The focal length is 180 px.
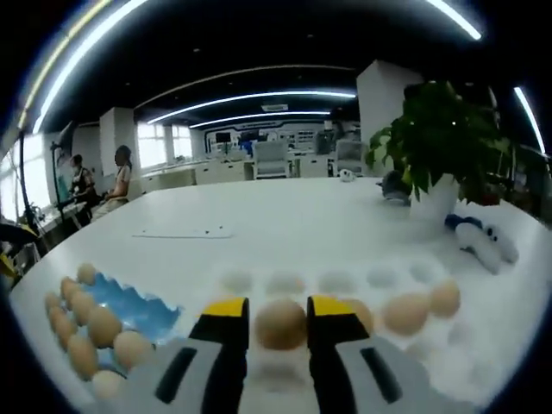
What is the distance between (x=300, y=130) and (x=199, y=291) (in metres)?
6.017

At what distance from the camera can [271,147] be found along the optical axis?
223.7 cm

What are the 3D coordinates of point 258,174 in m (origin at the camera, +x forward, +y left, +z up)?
(2.347, 0.263, 0.513)

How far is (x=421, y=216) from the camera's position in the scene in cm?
34.0

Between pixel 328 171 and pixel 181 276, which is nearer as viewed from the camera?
pixel 181 276

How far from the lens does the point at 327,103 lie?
4.917m

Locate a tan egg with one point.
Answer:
[280, 328]

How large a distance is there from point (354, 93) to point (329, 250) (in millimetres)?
5020

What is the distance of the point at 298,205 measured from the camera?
48.1cm

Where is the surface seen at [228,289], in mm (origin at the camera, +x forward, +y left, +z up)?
(199, 60, -92)

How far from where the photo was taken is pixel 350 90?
3.606 m

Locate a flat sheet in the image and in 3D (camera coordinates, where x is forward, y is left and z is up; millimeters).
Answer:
[181, 231], at (362, 216, -41)

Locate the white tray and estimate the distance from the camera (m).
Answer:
(336,280), 0.203 m

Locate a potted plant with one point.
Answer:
[431,138]

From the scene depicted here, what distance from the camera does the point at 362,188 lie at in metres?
0.633

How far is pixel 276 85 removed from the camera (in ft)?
12.008

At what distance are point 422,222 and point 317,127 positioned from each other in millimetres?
5896

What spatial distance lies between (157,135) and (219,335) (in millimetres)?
6323

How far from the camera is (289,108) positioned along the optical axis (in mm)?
5136

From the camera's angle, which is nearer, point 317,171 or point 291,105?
point 317,171

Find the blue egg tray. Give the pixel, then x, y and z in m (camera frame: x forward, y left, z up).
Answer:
(138,309), at (0.132, 0.152, -0.104)

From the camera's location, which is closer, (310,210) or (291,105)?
(310,210)
